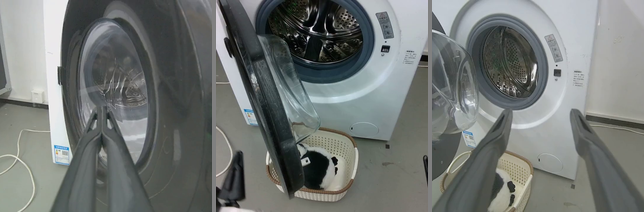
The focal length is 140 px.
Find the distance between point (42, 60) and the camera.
I'd estimate 107.2 cm.
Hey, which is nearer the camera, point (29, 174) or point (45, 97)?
That's point (29, 174).
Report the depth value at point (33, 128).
Roughly 95.1 cm from the viewpoint.
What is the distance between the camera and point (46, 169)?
I'd say 66.5 cm.
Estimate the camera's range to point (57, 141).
It's about 61.3 cm away.
